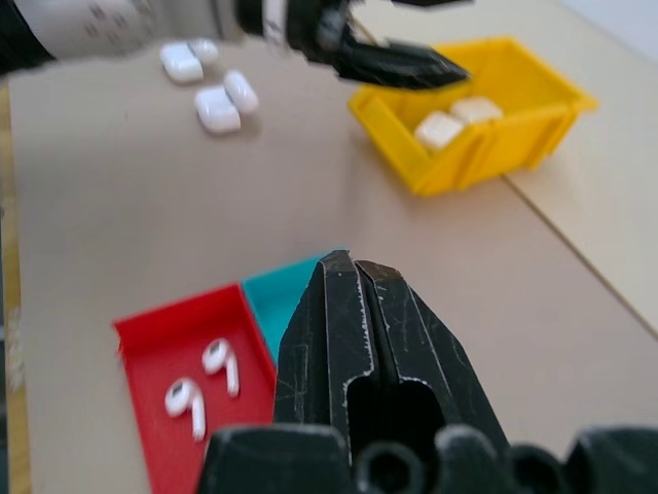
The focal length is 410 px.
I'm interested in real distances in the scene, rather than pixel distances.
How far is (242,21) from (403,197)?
0.607 feet

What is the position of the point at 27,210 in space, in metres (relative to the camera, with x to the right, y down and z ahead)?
(-0.220, -0.025, 0.297)

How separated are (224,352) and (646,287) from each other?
0.337m

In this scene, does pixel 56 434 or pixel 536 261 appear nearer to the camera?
pixel 56 434

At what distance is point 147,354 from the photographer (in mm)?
239

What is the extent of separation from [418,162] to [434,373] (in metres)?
0.288

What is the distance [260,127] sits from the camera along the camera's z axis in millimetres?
388

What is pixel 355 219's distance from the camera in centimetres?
32.9

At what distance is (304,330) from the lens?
0.068m

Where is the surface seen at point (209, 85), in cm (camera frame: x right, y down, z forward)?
(-11.9, -16.4, 42.0)

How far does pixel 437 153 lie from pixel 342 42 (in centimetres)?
11.9

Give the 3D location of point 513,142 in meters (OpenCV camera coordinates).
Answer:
(0.164, -0.088, 0.348)

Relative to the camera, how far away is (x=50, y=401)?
8.69 inches

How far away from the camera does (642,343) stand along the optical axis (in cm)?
29.4

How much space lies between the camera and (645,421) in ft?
0.845

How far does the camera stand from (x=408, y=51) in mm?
246

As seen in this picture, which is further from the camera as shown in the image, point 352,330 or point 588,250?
point 588,250

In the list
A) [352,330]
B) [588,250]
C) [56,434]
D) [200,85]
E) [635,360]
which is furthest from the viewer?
[200,85]

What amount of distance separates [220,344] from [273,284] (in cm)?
5.0

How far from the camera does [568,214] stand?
0.370m

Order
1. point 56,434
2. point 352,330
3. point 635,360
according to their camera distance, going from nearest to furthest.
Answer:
point 352,330, point 56,434, point 635,360

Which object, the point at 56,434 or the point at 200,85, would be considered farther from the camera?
the point at 200,85

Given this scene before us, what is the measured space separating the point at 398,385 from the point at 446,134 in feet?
1.238
